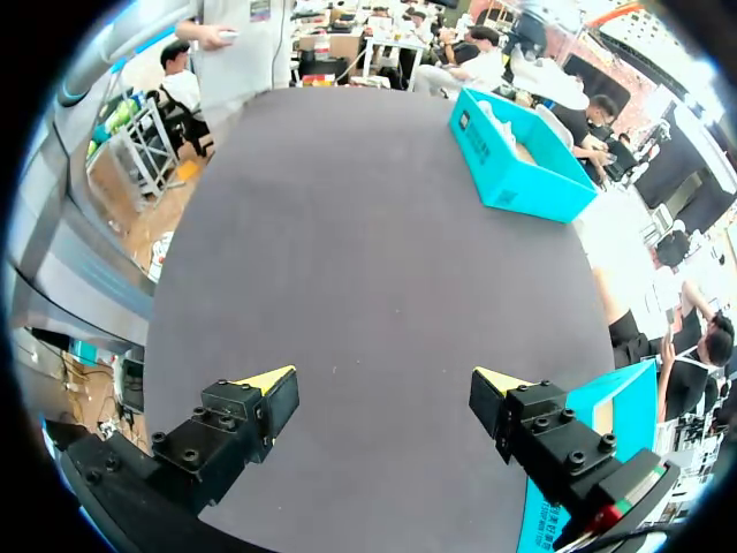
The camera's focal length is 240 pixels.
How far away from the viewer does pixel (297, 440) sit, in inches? 10.0 in
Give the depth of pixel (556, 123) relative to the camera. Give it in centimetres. 106.7 cm
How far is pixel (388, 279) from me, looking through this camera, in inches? 14.5 in
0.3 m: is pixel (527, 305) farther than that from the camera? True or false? true
